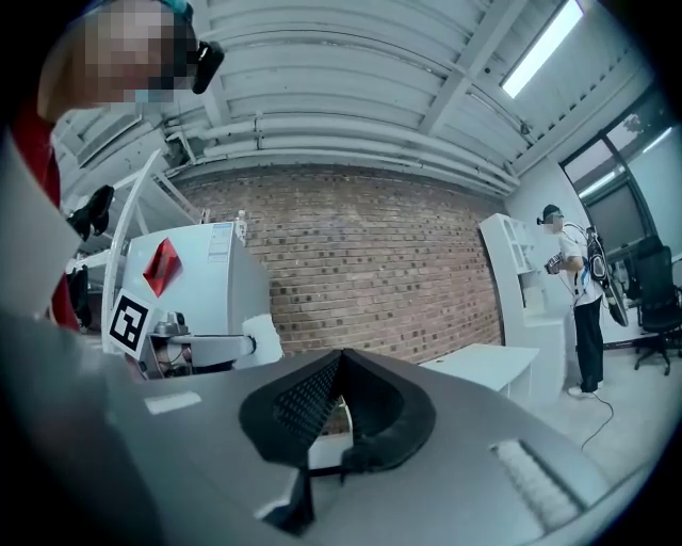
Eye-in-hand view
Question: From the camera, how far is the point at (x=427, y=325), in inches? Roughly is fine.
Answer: 44

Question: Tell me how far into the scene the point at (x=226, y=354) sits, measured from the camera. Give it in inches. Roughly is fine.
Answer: 6

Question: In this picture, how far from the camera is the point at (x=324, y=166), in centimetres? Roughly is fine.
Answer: 133

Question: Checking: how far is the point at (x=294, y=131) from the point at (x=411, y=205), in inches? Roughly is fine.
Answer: 48

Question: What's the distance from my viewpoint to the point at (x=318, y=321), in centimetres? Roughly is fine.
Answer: 99

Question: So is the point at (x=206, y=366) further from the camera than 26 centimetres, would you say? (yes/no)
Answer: No.

